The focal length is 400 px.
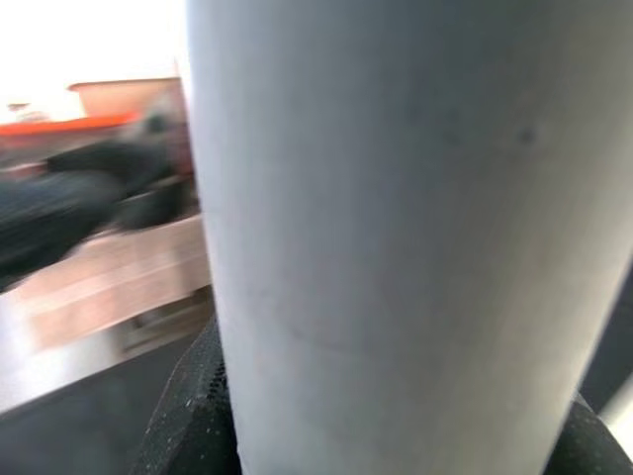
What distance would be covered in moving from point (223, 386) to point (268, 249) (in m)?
0.029

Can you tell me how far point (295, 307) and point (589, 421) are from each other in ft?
0.182

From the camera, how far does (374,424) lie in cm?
5.8

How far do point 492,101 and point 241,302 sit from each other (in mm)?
43

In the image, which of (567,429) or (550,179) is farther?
(567,429)

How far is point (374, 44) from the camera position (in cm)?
4.2

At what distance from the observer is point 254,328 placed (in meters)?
0.060

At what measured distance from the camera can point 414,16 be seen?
1.61 inches

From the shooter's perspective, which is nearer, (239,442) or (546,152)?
(546,152)

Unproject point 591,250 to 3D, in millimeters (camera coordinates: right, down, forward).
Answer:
(34, 2, 50)

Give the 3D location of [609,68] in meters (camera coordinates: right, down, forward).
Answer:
(0.031, -0.017, 0.042)

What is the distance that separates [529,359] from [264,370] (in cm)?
3.8

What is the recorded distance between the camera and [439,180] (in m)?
0.045

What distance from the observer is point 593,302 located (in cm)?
5.4

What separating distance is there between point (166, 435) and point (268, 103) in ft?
0.169

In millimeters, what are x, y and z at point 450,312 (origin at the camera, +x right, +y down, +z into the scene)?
(17, 10, 50)

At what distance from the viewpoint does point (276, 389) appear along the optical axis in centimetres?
6.1

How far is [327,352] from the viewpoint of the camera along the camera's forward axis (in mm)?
55

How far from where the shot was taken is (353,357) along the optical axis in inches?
2.13
